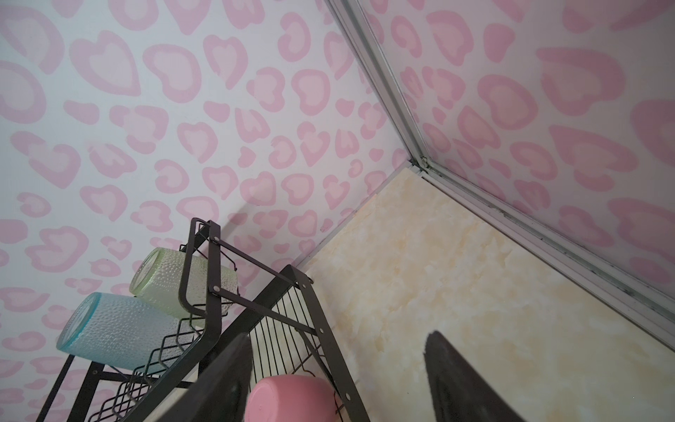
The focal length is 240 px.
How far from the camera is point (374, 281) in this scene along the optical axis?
42.9 cm

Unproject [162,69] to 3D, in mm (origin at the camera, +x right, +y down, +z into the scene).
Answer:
(-250, -193, 340)

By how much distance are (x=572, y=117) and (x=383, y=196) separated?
33.0 centimetres

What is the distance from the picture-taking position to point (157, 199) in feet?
1.389

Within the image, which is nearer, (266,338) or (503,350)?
(503,350)

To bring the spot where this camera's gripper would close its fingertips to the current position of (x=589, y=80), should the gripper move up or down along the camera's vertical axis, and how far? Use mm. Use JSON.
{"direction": "up", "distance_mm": 148}

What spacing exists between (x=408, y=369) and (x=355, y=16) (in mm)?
489

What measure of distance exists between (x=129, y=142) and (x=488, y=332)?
1.882 feet

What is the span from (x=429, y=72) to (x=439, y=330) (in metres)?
0.344

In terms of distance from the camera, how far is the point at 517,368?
0.263 m

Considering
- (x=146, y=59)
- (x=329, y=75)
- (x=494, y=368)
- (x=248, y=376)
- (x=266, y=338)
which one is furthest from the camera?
(x=266, y=338)

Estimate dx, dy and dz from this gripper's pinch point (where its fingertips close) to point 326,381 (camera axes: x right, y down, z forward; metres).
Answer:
(-0.013, 0.198, 0.275)

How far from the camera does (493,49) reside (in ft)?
0.769

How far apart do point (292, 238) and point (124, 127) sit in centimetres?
34.8

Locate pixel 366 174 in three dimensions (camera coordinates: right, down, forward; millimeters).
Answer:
(72, -81, 547)

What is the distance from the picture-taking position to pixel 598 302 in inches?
9.93

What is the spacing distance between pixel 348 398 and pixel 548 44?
396 millimetres

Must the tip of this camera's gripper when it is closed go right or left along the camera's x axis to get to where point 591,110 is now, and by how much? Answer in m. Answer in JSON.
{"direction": "right", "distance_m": 0.218}

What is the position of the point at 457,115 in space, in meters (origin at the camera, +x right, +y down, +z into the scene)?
(0.184, -0.137, 0.357)

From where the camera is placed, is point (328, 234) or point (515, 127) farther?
point (328, 234)

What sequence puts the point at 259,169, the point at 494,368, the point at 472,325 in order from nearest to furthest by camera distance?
1. the point at 494,368
2. the point at 472,325
3. the point at 259,169

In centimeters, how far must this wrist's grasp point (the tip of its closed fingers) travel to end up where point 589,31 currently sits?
25.7

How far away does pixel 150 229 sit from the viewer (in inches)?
17.46

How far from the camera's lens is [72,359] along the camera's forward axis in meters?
0.344

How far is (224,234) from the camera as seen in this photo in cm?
49.8

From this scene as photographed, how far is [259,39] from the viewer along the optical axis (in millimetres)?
359

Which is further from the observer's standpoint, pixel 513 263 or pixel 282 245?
pixel 282 245
